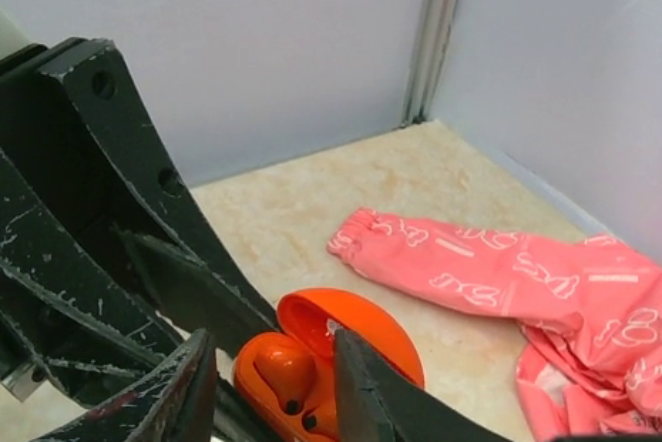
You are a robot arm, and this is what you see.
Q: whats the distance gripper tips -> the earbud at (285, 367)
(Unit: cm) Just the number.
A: 0.7
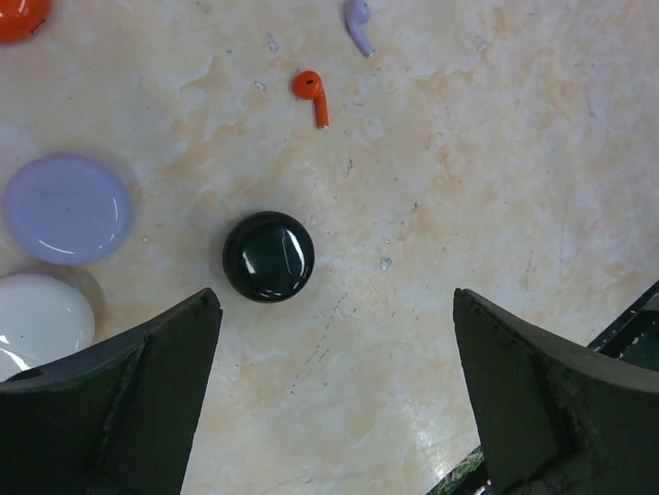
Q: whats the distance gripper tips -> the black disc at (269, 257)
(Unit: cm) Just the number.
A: 6.9
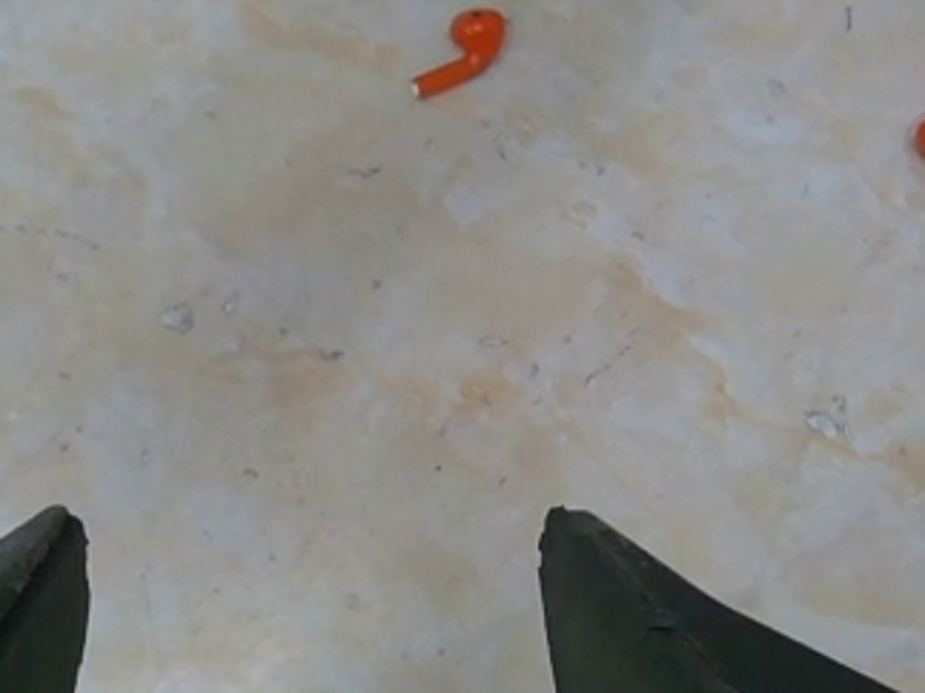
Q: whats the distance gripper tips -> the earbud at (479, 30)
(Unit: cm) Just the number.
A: 20.6
